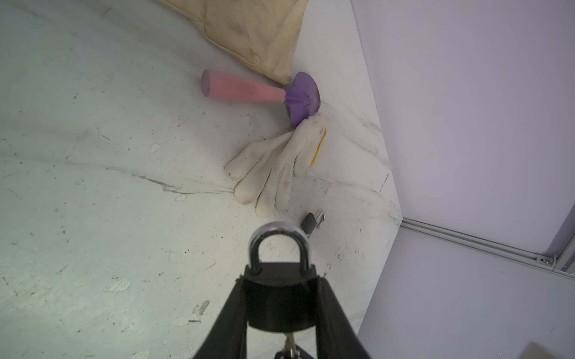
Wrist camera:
Query: Does reaching the black padlock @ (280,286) with the camera take a longer move than reaching the white glove?
Result: no
Query: If the photo were read like a map with north at the top, which of the black padlock or the white glove would be further south?
Result: the black padlock
Query: If an ultrasonic sensor beside the lens pinged both, which echo would return last: the white glove or the black padlock?
Result: the white glove
